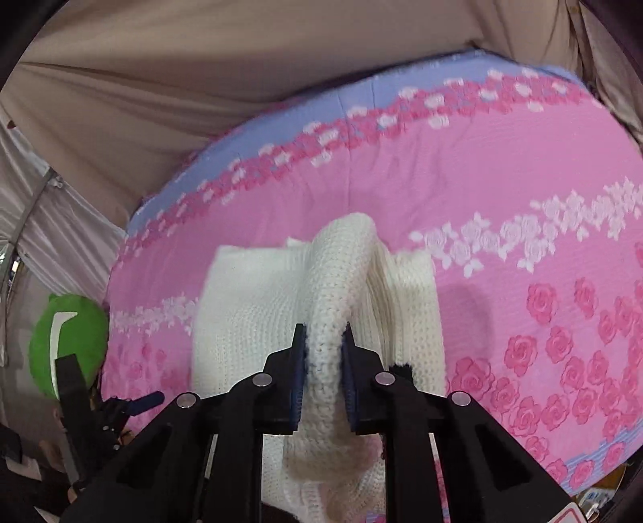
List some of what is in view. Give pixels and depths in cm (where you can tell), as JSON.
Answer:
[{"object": "white knit garment", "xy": [322, 282]}, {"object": "green cushion", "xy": [68, 342]}, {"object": "pink rose-print quilt", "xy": [502, 181], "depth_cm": 20.8}]

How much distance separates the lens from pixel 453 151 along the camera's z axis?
0.832ft

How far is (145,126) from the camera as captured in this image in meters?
0.516

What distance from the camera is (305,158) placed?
0.374 metres

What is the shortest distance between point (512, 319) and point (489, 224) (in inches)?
3.76

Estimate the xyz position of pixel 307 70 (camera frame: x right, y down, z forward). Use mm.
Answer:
(-31, -444, 425)

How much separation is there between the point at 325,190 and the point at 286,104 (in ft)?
1.265

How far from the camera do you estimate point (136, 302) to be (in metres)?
0.465

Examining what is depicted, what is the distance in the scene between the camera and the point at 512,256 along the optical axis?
178mm

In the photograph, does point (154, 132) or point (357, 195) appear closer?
point (357, 195)

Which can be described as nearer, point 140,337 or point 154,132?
point 140,337

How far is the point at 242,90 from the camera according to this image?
0.479m

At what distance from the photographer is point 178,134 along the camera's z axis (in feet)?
1.970

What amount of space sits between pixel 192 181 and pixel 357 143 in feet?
1.524

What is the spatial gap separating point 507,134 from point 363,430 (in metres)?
0.365

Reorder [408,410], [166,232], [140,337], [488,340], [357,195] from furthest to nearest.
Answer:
[166,232] → [140,337] → [357,195] → [488,340] → [408,410]

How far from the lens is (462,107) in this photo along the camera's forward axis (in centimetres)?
27.5

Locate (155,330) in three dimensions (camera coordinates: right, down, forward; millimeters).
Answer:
(-308, 113, 377)
